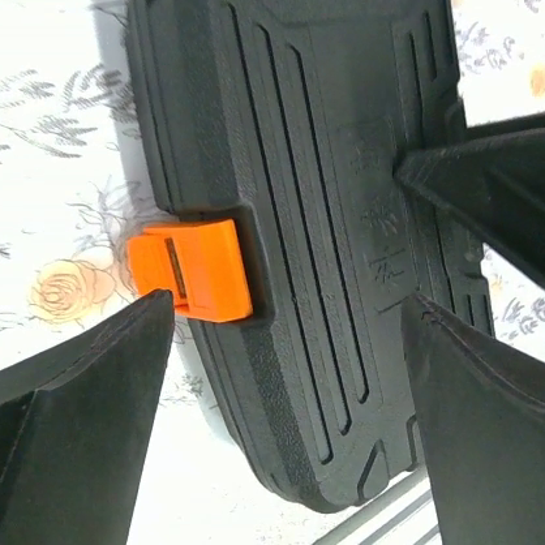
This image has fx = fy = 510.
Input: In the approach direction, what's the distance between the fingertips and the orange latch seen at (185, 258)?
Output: Approximately 34 mm.
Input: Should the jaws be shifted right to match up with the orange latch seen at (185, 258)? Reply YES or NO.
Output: NO
